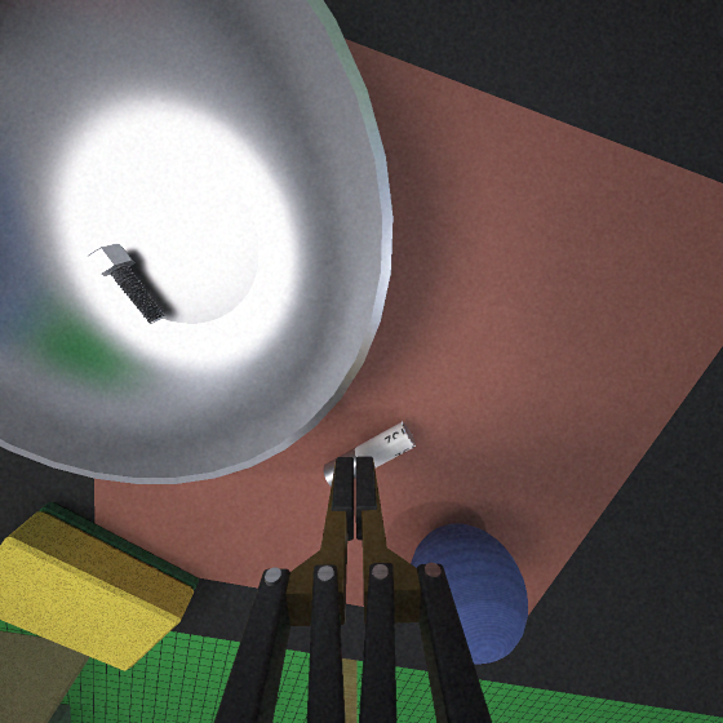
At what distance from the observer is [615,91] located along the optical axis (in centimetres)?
12.1

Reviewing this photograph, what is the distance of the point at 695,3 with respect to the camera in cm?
11.3

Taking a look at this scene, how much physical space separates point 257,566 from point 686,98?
31.8cm

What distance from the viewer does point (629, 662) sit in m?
0.254

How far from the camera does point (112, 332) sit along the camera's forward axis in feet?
0.467

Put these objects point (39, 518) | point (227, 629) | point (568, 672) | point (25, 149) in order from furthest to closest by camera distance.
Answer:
point (568, 672), point (227, 629), point (39, 518), point (25, 149)

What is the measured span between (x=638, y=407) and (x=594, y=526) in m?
0.087

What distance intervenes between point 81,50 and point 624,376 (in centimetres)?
25.9

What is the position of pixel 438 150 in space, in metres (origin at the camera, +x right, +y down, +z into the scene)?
(0.031, -0.084, 0.126)

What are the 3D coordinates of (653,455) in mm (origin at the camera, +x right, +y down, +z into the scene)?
(169, 54, 182)

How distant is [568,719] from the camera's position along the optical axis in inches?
67.92

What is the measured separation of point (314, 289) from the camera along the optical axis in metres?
0.131

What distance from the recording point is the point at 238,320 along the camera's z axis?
144mm

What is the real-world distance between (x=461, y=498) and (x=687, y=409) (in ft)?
0.432

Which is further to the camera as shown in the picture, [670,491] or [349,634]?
[349,634]

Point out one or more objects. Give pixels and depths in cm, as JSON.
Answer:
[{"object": "battery", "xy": [378, 448], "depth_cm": 16.0}, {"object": "bolt", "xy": [123, 274], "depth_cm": 12.8}, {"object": "bowl", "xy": [205, 221], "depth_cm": 13.0}, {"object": "ball", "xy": [479, 588], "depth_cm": 14.6}, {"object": "sponge", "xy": [89, 588], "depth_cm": 17.3}]

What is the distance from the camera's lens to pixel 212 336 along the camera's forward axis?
0.480 ft

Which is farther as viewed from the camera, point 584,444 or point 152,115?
point 584,444
